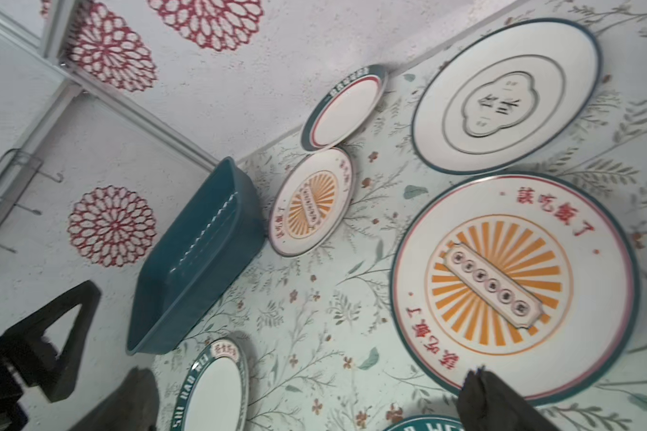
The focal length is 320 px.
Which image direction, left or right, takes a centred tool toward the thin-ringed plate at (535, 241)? Right
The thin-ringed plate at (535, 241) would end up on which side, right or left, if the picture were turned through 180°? Left
